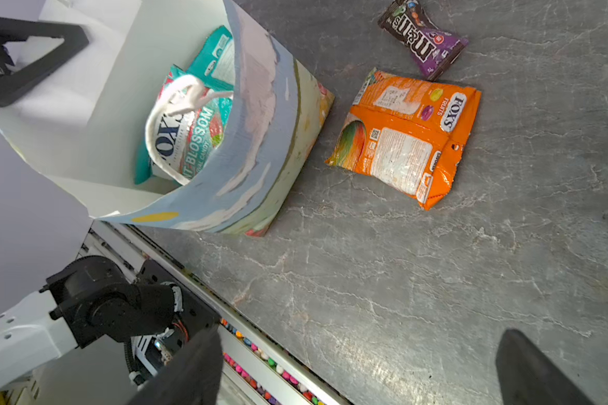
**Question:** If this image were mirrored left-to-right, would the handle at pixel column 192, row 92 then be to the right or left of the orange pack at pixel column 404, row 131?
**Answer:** right

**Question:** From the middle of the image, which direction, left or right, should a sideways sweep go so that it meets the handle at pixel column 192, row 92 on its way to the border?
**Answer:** left

